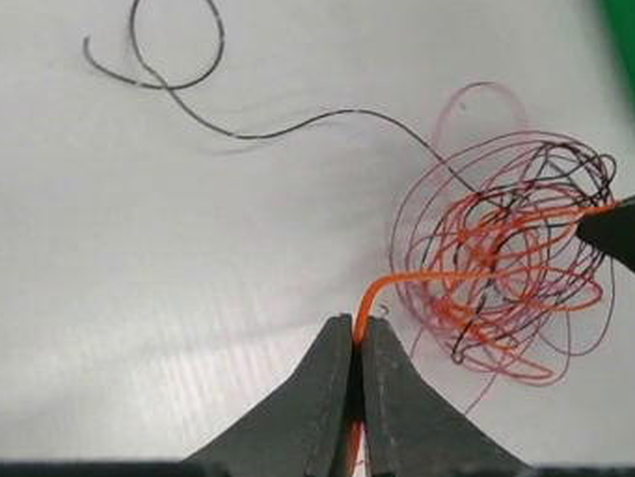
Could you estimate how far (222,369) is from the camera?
35.8 centimetres

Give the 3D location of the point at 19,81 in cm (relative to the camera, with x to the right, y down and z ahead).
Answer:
(-14.3, -7.4, 35.1)

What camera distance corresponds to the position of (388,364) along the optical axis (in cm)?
11.1

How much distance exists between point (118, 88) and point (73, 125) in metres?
0.030

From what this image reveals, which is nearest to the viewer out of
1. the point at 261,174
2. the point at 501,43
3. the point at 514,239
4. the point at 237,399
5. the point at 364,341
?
the point at 364,341

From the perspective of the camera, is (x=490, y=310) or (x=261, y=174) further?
(x=490, y=310)

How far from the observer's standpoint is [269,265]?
1.245ft

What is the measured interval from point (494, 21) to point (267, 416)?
1.457ft

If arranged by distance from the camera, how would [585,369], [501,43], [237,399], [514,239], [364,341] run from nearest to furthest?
[364,341] < [237,399] < [514,239] < [585,369] < [501,43]

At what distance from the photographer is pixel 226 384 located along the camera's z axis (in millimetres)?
357

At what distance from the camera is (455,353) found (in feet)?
1.350

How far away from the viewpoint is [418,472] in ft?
0.232

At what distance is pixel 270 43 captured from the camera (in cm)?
41.0

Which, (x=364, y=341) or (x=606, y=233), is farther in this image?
(x=606, y=233)

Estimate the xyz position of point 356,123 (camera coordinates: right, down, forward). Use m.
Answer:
(0.020, -0.066, 0.421)

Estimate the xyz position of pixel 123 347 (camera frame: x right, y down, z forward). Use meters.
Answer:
(-0.092, 0.051, 0.342)

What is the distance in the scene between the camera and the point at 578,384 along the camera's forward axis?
44.2 cm

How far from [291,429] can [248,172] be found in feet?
1.008

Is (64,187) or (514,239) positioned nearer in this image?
(64,187)

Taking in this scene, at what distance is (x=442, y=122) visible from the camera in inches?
17.56

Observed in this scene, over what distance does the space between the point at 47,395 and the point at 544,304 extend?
284 mm

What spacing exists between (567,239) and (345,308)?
0.484ft

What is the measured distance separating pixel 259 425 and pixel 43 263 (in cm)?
27.6
